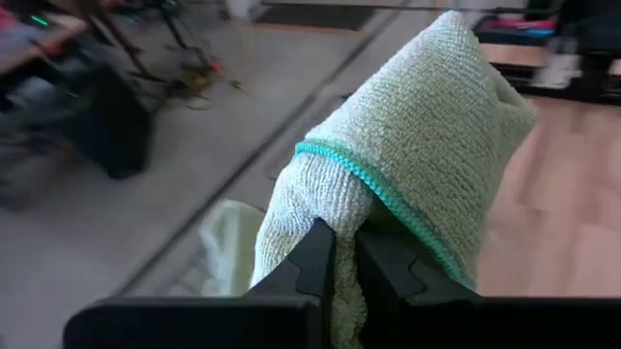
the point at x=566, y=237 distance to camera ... 0.44 meters.
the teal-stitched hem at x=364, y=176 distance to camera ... 0.09 meters.
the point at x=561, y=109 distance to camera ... 0.60 meters.
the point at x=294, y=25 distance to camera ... 3.39 meters.
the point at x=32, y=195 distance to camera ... 2.36 meters.
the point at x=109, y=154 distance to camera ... 2.07 meters.
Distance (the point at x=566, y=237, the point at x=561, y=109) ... 0.29 meters.
